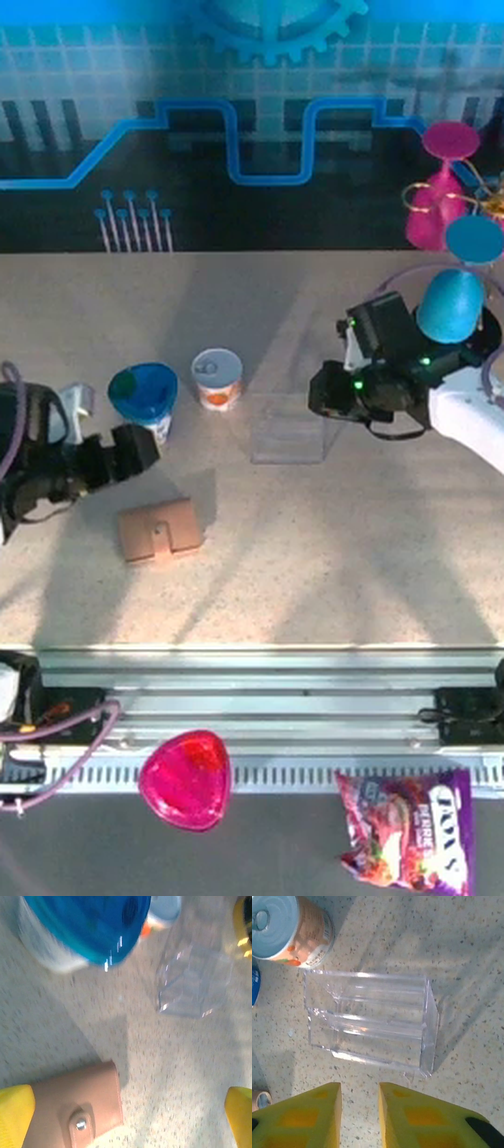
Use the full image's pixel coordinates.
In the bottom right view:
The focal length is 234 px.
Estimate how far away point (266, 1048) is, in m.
0.299
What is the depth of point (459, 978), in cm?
20.0
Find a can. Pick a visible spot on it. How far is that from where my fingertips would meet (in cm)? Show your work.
Where the fingertips would meet: at (359, 1094), depth ≈ 9.3 cm
Can: at (284, 922), depth ≈ 21.2 cm
Ahead = object depth − fingertip depth = 21.2 − 9.3 = 11.9 cm
Right of the fingertips ≈ -6.7 cm
Down from the fingertips ≈ -11.3 cm
Total distance = √(ahead² + right² + down²) = √(11.9² + (-6.7)² + (-11.3)²) = 17.7 cm
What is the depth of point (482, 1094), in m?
0.189
